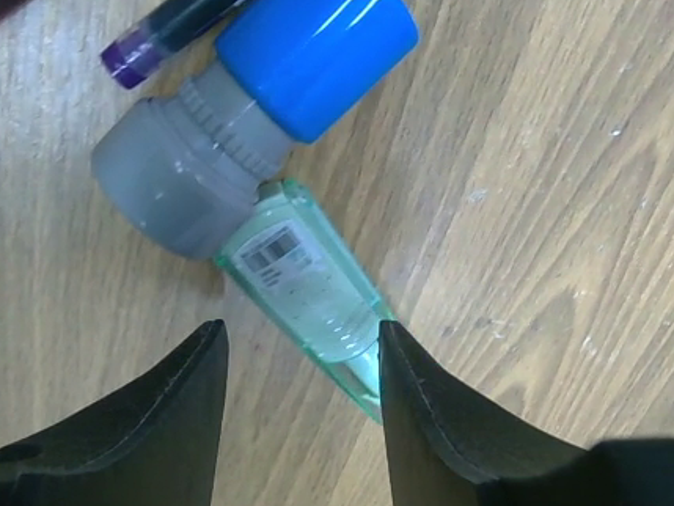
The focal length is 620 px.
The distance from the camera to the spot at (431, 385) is 0.100 meters.
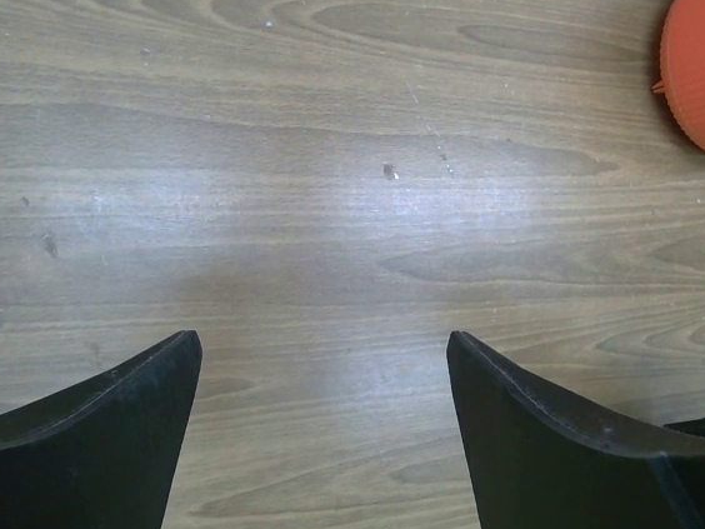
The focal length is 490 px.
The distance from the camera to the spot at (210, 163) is 0.273 meters.
